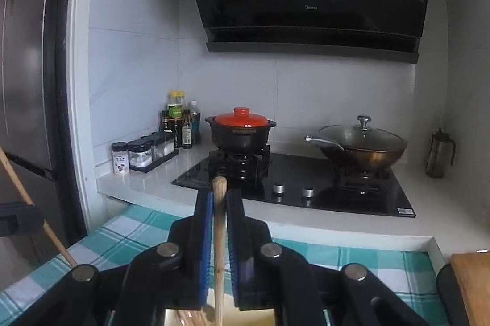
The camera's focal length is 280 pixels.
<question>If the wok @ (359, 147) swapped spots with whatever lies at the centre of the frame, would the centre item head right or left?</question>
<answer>Right</answer>
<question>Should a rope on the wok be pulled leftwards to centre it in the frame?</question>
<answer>Yes</answer>
